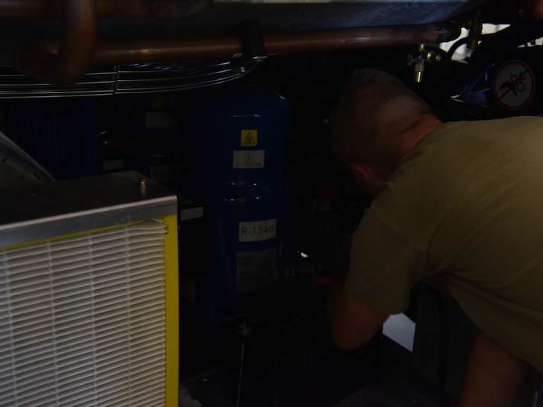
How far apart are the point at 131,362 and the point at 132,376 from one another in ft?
0.07

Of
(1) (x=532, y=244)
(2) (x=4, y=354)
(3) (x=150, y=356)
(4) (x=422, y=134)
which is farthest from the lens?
(4) (x=422, y=134)

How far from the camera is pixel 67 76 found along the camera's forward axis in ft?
2.15

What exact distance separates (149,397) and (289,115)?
84 centimetres

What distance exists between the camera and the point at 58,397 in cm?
66

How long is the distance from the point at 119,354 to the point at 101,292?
9 cm

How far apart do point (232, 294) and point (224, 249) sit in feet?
0.38

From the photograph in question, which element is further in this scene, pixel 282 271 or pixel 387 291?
pixel 282 271

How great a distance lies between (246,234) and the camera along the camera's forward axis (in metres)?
1.43

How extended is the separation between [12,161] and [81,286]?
0.24 m

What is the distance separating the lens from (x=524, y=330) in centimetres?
96

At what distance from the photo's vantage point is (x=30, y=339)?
61 centimetres

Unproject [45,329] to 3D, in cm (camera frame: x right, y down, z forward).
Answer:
(-23, 13, 62)

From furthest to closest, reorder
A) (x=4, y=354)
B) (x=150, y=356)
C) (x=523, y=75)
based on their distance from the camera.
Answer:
(x=523, y=75) > (x=150, y=356) > (x=4, y=354)

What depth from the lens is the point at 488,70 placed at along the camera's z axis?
1477 millimetres

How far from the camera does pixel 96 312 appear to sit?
0.65m

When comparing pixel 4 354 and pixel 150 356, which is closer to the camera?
pixel 4 354

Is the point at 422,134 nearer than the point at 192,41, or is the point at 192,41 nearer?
the point at 192,41

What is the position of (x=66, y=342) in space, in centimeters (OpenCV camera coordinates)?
(-22, 15, 64)

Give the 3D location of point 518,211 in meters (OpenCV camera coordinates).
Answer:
(0.37, 0.01, 0.89)

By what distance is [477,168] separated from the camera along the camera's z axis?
0.93m

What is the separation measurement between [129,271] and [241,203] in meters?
0.76

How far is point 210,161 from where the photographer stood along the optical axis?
1400mm
